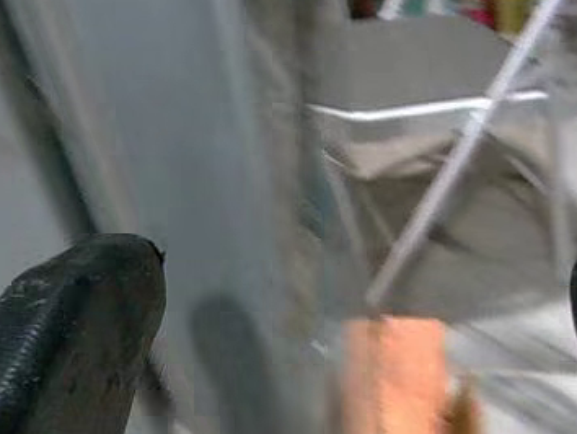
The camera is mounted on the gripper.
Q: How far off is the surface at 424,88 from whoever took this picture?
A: 94.4 centimeters.
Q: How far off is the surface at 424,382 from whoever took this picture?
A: 81.3 centimeters.
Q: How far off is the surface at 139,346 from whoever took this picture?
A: 9.8 centimeters.
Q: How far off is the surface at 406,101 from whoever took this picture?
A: 92.1 centimeters.
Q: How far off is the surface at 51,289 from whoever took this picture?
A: 7.7 centimeters.
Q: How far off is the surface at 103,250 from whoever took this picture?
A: 8.7 centimeters.
